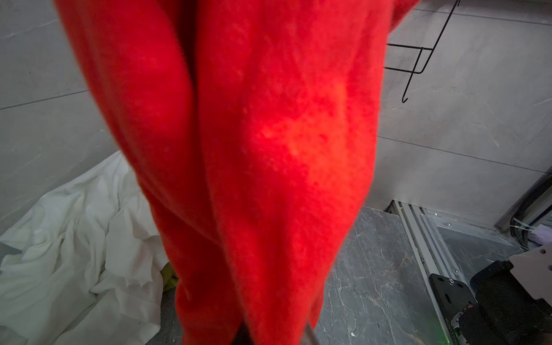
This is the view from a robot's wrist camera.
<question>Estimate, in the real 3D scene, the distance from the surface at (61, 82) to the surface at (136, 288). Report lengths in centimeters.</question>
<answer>40.7 cm</answer>
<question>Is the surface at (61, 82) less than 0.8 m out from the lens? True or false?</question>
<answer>true</answer>
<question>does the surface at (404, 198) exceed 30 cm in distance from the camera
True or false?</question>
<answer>true</answer>
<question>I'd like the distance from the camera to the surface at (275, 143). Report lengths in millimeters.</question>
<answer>51 mm</answer>
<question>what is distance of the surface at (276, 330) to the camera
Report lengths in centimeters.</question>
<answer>5.7 cm</answer>
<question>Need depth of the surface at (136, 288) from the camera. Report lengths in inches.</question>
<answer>10.7 in</answer>
